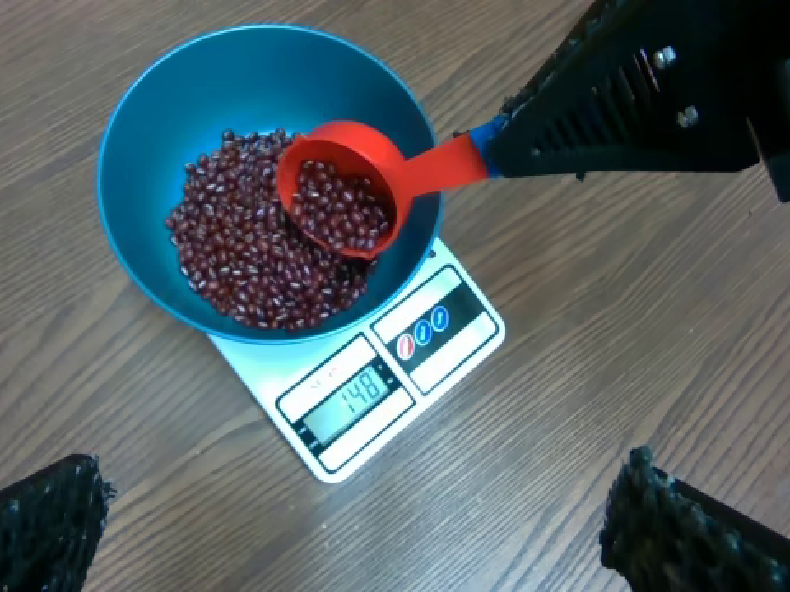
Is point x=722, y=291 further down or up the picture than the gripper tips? up
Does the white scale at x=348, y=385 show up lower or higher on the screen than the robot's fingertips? higher
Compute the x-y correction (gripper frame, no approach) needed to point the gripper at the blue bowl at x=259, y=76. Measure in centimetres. 6.0 cm to the left, 5.2 cm up
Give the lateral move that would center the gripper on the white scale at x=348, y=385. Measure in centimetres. 1.0 cm to the left
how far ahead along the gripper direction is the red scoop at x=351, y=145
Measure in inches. 6.1 in
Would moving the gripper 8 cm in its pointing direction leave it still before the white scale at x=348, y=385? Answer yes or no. yes
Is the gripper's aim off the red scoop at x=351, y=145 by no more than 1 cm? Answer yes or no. no
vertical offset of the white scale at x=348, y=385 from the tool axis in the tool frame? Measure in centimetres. 11.7 cm down
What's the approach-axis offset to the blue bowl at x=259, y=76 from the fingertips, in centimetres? 25.6 cm
